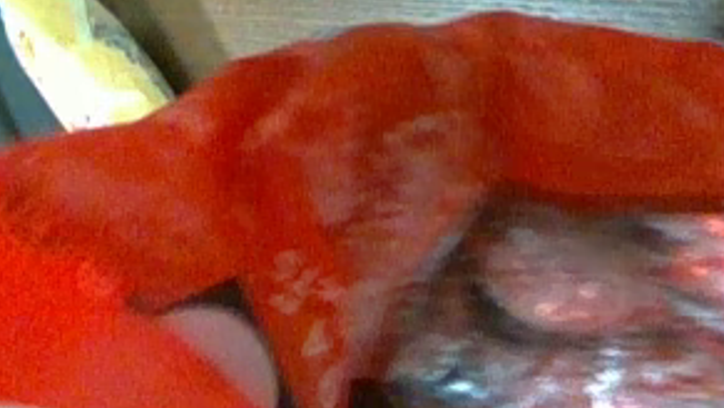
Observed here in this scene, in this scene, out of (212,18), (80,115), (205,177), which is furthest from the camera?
(80,115)

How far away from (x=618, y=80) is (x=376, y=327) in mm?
42

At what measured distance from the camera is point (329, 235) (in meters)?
0.09

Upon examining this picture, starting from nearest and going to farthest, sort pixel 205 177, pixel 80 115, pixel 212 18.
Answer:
pixel 205 177 < pixel 212 18 < pixel 80 115

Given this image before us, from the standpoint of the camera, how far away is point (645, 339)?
0.322ft

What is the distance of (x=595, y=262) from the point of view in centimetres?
9.5

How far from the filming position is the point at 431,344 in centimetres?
9.4

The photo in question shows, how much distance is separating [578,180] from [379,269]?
0.03 meters

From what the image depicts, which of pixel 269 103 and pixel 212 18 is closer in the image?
pixel 269 103

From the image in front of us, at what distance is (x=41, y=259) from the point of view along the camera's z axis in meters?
0.07

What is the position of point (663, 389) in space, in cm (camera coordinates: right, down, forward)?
(3.6, 2.2, 10.1)

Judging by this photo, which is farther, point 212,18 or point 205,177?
point 212,18

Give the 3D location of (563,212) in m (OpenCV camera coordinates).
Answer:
(0.023, 0.001, 0.094)

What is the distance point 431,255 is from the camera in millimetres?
91

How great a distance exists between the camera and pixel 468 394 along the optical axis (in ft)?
0.32

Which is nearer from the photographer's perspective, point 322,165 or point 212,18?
point 322,165

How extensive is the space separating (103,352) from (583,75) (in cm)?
6.3

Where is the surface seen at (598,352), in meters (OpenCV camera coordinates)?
(0.028, 0.017, 0.098)

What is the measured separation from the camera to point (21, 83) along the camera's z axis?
656 millimetres

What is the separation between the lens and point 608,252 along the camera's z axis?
0.10m

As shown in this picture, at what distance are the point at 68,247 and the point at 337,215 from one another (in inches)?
1.08
